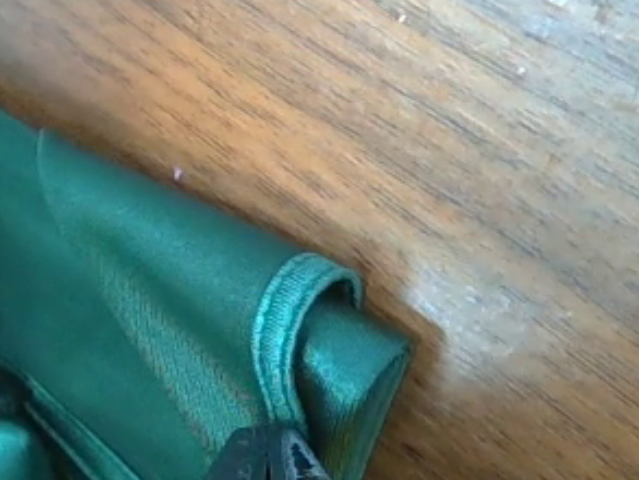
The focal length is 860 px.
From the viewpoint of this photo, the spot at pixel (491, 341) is 0.130 metres away.
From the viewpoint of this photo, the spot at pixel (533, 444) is 0.128 metres away.
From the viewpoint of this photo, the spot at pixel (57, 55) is 0.176 metres away.
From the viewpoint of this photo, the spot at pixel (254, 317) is 0.137 metres away.
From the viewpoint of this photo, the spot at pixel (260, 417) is 0.144 metres away.
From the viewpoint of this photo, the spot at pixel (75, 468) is 0.183 metres away.
